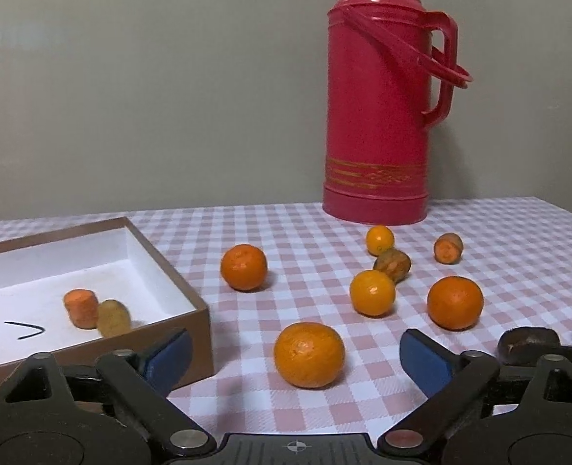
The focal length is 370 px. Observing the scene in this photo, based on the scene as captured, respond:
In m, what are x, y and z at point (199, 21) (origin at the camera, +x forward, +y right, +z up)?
(0.493, -0.137, 0.328)

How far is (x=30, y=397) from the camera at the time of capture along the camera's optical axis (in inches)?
2.88

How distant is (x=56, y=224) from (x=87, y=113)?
0.19 metres

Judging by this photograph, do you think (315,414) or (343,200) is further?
(343,200)

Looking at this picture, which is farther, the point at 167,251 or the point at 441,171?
the point at 441,171

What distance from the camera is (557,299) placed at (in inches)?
10.44

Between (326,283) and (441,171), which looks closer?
(326,283)

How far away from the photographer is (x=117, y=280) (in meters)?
0.31

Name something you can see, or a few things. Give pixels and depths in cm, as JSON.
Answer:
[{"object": "brown box", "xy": [180, 283], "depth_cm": 22.7}, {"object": "tall red thermos", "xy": [378, 112], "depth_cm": 43.0}, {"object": "orange stub", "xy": [80, 307], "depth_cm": 22.7}, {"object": "yellowish fruit", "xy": [113, 317], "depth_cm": 21.5}]

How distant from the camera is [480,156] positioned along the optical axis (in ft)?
2.03

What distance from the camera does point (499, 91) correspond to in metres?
0.58

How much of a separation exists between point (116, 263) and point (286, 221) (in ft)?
0.74

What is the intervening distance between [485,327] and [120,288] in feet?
0.99

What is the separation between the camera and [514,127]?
0.61 m

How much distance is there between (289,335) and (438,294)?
0.12 meters

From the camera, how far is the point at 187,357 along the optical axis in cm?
13.1

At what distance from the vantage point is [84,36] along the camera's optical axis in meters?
0.47

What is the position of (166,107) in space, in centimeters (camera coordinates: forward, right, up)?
(52.9, -18.7, 19.5)
